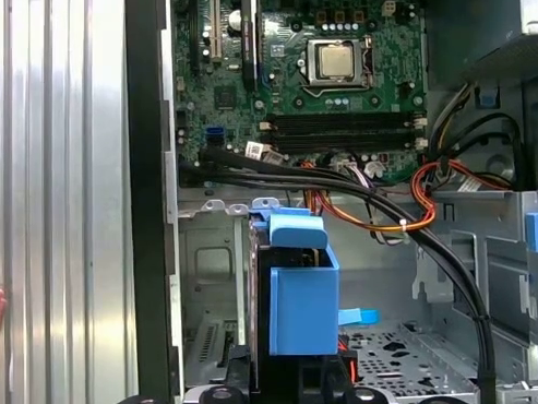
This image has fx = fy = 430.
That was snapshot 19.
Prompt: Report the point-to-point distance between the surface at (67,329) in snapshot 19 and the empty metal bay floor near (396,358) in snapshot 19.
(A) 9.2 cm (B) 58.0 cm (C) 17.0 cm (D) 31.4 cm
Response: D

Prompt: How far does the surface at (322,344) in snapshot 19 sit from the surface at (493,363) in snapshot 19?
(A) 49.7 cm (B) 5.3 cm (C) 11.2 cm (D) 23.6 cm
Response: D

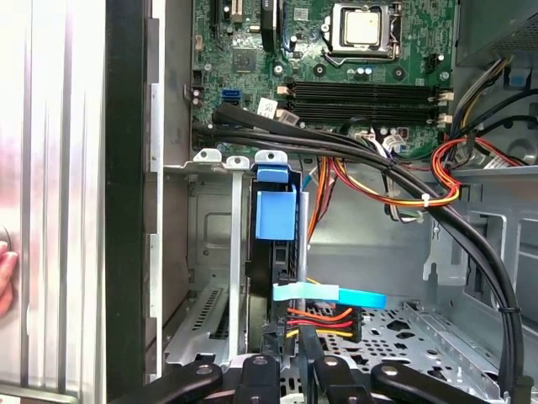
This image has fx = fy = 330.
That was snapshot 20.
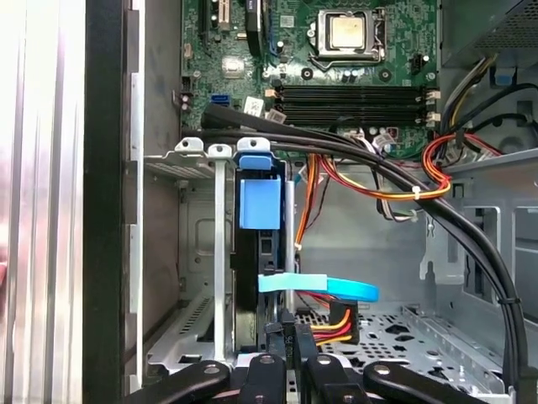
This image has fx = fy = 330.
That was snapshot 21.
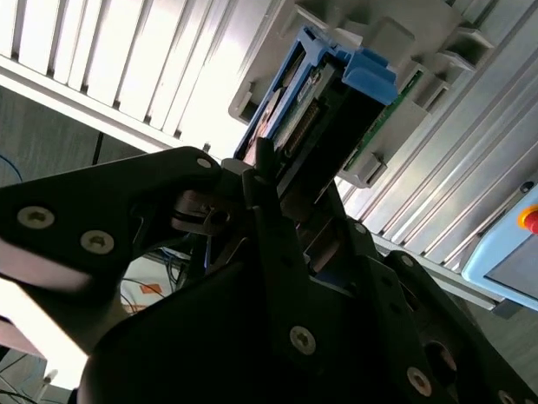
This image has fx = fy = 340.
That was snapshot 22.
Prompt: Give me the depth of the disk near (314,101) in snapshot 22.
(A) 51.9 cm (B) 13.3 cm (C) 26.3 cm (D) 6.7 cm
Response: B

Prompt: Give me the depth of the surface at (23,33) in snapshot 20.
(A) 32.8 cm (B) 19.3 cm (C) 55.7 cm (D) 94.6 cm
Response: A

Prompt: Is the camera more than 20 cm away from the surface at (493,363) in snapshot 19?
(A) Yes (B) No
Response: A

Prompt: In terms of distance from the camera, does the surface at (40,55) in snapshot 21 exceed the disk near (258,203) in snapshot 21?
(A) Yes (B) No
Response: A

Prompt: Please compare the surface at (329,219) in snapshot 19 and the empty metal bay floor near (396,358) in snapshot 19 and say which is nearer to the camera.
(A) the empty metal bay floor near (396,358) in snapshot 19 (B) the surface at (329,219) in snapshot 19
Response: A

